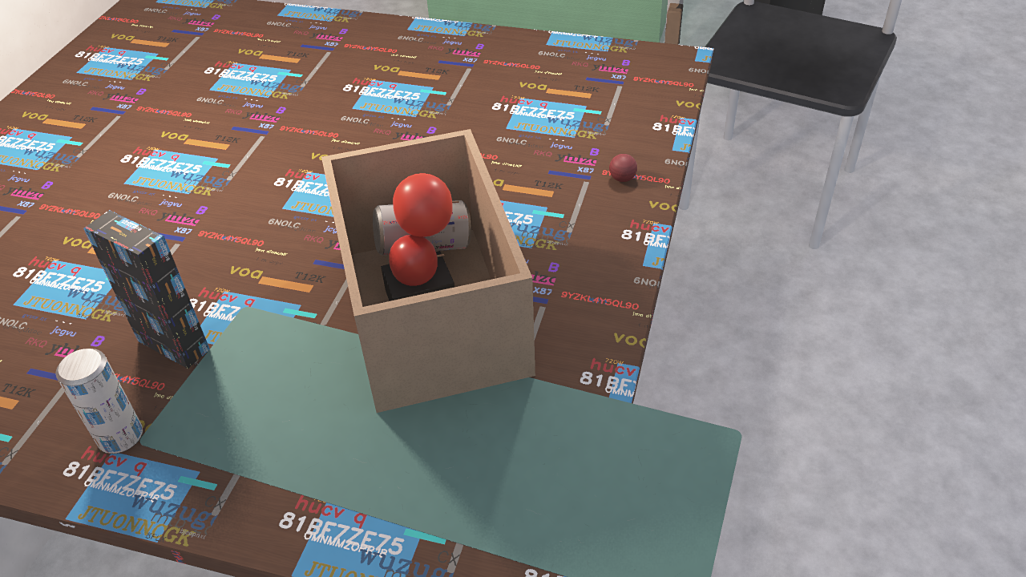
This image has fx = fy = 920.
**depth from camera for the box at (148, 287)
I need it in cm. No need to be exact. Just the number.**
107

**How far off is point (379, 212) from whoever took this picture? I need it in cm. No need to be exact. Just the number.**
119

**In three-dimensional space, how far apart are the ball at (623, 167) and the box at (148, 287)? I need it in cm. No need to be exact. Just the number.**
69

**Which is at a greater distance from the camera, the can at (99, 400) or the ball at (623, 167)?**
ball

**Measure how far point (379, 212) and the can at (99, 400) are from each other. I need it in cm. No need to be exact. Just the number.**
40

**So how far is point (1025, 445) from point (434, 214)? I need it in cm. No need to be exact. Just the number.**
160

